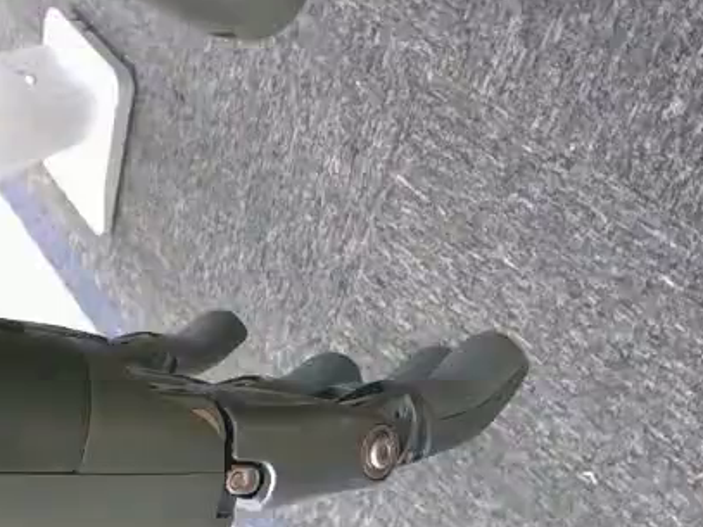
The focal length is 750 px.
less depth (the point at (453, 18) vs the point at (360, 147)): the point at (453, 18)
depth of the point at (472, 507): 85 cm
the point at (698, 317) observed depth: 61 cm
